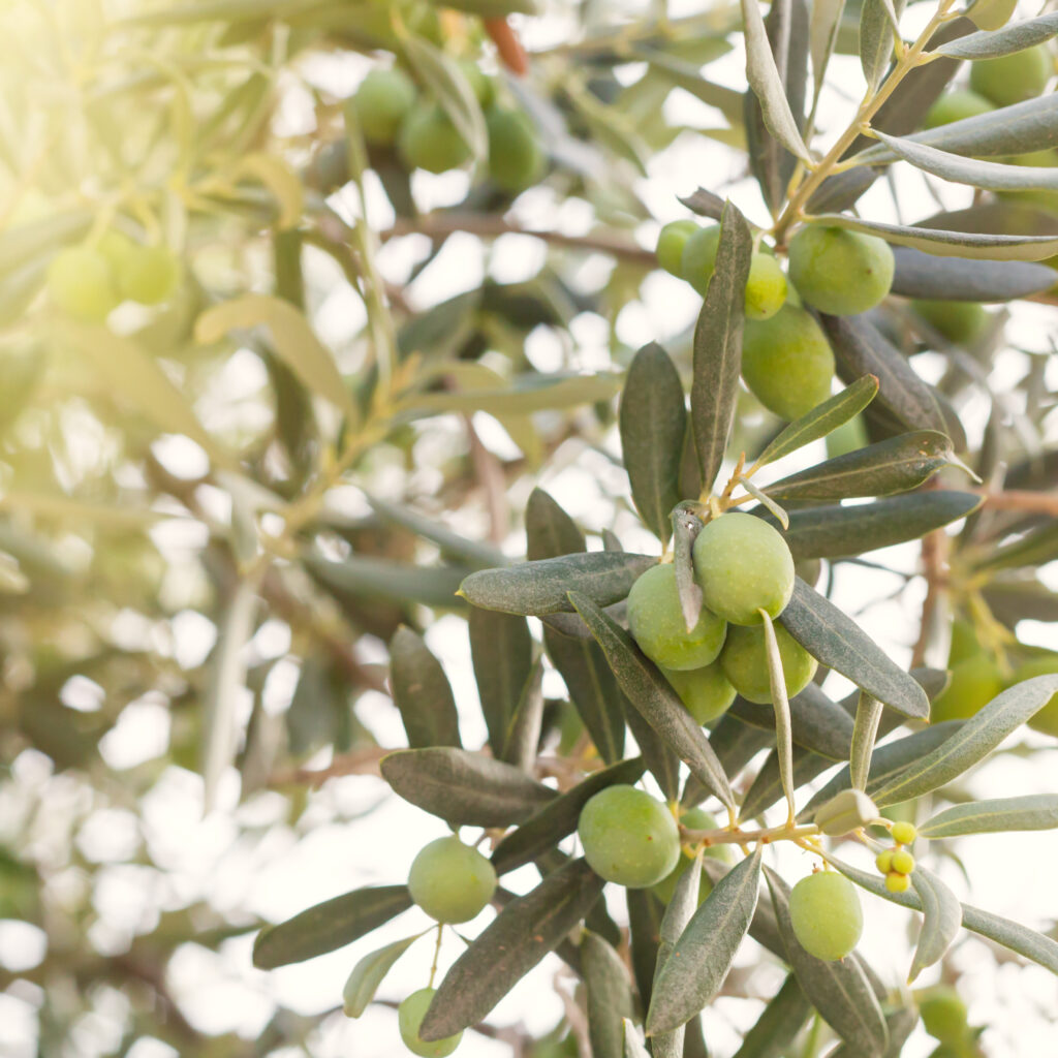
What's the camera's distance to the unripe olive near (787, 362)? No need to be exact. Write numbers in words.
thirty-two centimetres

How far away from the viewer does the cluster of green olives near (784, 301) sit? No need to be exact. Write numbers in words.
thirty-two centimetres

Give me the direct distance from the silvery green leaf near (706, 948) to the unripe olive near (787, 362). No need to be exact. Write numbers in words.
twelve centimetres

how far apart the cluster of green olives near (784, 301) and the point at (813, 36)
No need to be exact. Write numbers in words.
six centimetres

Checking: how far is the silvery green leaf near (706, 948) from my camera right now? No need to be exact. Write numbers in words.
twenty-eight centimetres

